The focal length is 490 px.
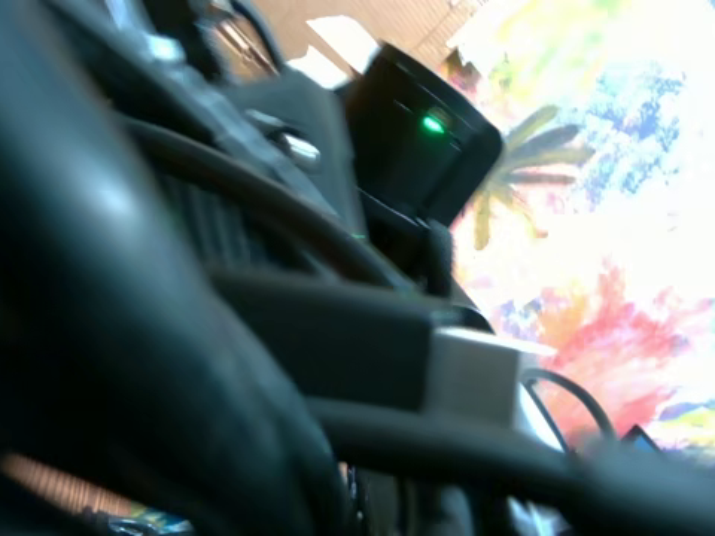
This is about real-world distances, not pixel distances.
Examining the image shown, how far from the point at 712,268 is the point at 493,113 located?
0.741 metres

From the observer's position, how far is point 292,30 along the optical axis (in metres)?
0.689

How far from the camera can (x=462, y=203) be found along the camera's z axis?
22.6 centimetres

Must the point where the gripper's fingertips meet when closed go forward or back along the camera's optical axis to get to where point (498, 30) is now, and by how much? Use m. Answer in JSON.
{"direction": "forward", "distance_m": 0.675}

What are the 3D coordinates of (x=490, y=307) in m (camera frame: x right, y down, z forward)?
(0.288, 0.086, 1.055)

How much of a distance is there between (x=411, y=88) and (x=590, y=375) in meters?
1.252

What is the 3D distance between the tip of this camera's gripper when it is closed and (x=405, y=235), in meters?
0.144

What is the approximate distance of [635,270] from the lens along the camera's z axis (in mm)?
1105

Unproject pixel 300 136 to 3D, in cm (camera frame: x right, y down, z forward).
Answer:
(-1.2, -2.8, 10.4)

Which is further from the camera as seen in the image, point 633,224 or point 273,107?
point 633,224

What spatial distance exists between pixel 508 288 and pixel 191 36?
98.2 centimetres

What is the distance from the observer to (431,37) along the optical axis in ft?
2.432

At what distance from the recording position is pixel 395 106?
19.5cm

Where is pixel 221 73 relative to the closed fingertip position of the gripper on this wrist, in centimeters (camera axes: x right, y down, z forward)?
(-3.9, -9.4, 5.3)

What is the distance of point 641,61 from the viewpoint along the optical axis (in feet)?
2.799

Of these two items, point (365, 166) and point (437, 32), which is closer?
point (365, 166)

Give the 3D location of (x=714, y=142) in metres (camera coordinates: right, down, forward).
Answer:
(0.715, -0.252, 0.977)

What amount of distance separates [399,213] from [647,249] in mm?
1068

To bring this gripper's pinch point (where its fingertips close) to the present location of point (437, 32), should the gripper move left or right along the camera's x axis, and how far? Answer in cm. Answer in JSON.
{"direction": "right", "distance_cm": 12.4}

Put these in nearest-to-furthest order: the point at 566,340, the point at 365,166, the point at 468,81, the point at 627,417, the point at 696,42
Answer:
the point at 365,166 → the point at 468,81 → the point at 696,42 → the point at 566,340 → the point at 627,417

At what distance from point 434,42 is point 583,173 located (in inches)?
16.12

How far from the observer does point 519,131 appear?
867 millimetres

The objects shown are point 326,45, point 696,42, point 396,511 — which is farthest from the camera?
point 696,42

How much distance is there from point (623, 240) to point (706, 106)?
293mm

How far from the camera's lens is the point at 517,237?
0.982m

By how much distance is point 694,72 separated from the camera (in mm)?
888

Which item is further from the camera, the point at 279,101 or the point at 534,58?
the point at 534,58
